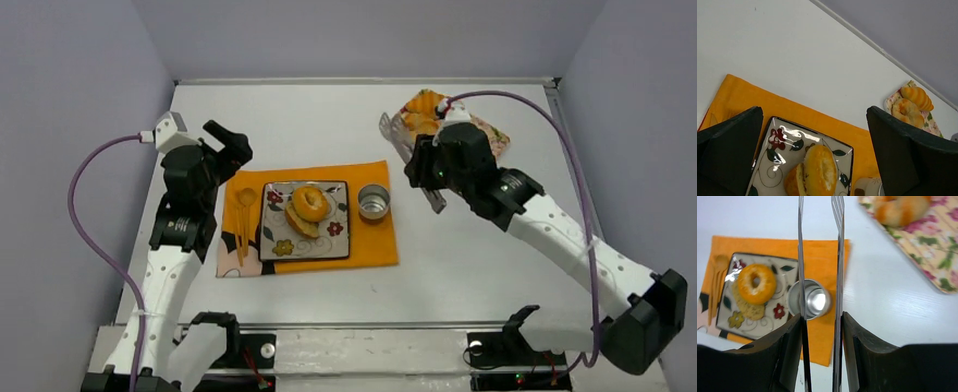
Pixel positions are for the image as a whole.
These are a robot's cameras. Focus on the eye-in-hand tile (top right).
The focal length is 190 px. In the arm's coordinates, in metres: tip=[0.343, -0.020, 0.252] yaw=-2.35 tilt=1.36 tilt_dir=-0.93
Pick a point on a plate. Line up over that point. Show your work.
Plate: at (779, 136)
Spot straight below the gripper: (745, 144)
Offset right in the picture ≈ 0.057 m
Offset up in the picture ≈ 0.019 m
Picture right, in the arm's axes = (cos(yaw), sin(yaw)) = (cos(-2.35), sin(-2.35)) = (-0.703, -0.711)
Picture up, in the arm's axes = (-sin(yaw), cos(yaw)) = (0.711, -0.703)
Move = offset right × picture right + offset up × picture up = 0.057 × (-0.703, -0.711) + 0.019 × (0.711, -0.703) = (-0.027, -0.054) m
New position = tip + move = (0.343, -0.020) + (-0.027, -0.054) = (0.316, -0.074) m
Distance to move = √((-0.027)² + (-0.054)²) = 0.060 m
Lined up already (within 0.02 m)? 0.060 ≥ 0.02, so no
